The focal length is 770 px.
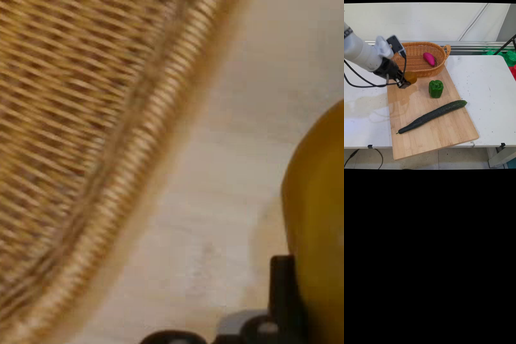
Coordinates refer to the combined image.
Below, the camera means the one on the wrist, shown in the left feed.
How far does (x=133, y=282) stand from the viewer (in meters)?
0.315

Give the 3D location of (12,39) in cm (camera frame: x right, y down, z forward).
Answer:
(-7.1, -6.0, 35.6)

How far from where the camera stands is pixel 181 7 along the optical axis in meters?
0.336

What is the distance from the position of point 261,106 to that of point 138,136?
0.269 ft

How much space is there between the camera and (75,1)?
13.83 inches

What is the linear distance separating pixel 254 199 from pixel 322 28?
78mm

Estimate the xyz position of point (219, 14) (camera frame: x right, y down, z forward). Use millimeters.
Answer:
(17, -55, 270)

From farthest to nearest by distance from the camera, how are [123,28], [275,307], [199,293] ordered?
[123,28], [199,293], [275,307]

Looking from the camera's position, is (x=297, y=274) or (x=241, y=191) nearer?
(x=297, y=274)

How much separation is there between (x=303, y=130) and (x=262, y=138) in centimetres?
1.7

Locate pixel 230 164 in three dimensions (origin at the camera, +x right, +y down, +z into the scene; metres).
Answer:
(0.024, -0.003, 0.317)

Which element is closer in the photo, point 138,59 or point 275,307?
point 275,307

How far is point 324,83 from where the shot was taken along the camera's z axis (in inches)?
12.39

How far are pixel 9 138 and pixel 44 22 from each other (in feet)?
0.183

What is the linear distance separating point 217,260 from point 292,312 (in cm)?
15.9

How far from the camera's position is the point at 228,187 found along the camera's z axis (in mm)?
314

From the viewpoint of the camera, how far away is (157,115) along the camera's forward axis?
257 millimetres

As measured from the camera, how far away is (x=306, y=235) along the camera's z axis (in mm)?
156

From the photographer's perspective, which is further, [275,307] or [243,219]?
[243,219]

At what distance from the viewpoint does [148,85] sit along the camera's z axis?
33.1 cm

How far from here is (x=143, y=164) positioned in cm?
25.7

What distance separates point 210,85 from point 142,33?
0.038 meters

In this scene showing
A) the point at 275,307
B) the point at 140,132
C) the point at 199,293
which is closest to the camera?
the point at 275,307
